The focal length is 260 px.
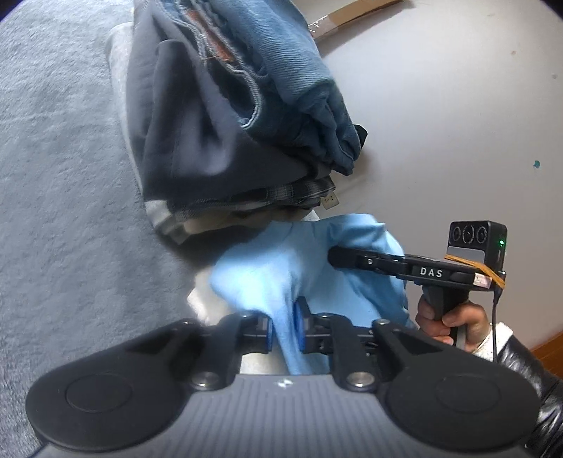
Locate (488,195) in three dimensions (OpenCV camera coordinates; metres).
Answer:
(1.113, -0.258, 1.113)

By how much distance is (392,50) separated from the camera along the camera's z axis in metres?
0.96

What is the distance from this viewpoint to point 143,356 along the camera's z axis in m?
0.06

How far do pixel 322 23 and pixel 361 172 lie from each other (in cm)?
81.4

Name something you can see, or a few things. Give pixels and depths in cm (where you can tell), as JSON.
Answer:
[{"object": "grey blanket", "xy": [53, 176]}, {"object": "light blue garment", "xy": [267, 268]}, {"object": "white wall", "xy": [440, 123], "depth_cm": 106.1}]

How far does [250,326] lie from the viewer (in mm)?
99

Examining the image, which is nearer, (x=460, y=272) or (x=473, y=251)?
(x=460, y=272)

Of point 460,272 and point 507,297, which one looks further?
point 507,297

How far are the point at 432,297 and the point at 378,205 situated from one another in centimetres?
119.6

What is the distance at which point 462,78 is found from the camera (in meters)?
0.91

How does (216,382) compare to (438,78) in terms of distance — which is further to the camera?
(438,78)

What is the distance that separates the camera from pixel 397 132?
115.4 cm

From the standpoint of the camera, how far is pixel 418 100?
104.6 centimetres

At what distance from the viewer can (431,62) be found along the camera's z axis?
0.93 metres

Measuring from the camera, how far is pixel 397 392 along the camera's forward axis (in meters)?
0.05

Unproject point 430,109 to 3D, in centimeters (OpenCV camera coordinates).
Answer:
(72.4, -66.4, 104.7)

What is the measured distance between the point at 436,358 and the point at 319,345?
0.05 meters

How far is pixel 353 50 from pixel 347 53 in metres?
0.04
